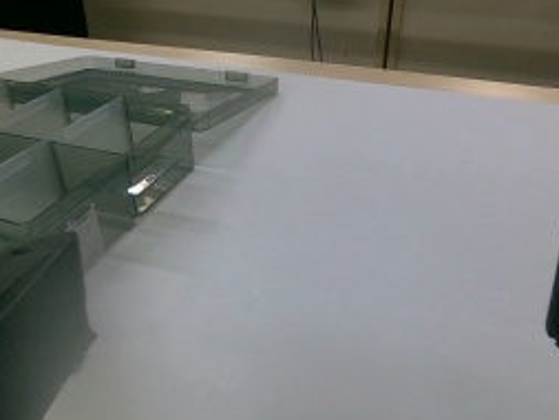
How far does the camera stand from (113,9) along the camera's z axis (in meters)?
1.66

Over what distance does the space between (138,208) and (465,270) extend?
0.543 feet

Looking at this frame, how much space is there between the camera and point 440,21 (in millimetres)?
1433

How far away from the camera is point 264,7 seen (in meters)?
1.53

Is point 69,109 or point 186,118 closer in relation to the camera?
point 186,118

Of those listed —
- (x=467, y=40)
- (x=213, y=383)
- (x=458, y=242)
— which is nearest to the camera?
(x=213, y=383)

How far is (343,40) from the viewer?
5.025ft

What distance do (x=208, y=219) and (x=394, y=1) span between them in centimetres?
138.7

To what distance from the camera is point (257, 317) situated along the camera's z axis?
0.20 m

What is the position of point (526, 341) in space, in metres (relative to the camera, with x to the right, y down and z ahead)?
(0.096, 0.051, 0.186)

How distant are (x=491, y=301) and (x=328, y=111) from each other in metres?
0.21

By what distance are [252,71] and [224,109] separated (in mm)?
127

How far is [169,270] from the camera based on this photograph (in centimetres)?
22.4

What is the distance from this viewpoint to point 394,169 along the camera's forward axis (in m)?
0.30

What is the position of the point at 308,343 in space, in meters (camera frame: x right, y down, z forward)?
(0.011, 0.052, 0.188)

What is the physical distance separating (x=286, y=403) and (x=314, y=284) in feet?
0.20

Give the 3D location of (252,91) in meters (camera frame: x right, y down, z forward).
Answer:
(-0.021, -0.092, 0.378)

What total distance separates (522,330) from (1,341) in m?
0.19

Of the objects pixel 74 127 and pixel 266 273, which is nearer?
pixel 266 273

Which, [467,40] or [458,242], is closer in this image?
[458,242]

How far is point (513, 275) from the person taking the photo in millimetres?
217

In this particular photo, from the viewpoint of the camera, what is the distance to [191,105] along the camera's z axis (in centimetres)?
38.4

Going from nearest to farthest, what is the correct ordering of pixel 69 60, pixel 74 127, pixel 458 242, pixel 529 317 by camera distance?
pixel 529 317 → pixel 458 242 → pixel 74 127 → pixel 69 60
